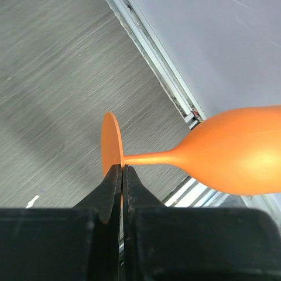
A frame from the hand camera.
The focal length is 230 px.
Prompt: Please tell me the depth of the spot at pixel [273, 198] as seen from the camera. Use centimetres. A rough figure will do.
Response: Its depth is about 50 centimetres.

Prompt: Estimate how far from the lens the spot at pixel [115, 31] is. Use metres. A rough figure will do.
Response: Roughly 0.35 metres from the viewpoint.

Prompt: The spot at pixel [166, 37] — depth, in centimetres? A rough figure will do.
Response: It's about 39 centimetres away.

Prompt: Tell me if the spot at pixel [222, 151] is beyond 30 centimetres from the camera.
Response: no

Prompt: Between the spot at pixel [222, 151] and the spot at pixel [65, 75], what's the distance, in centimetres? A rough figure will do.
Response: Straight line: 26 centimetres.

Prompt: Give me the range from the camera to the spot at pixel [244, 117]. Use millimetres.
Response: The spot at pixel [244, 117] sits about 160 millimetres away.

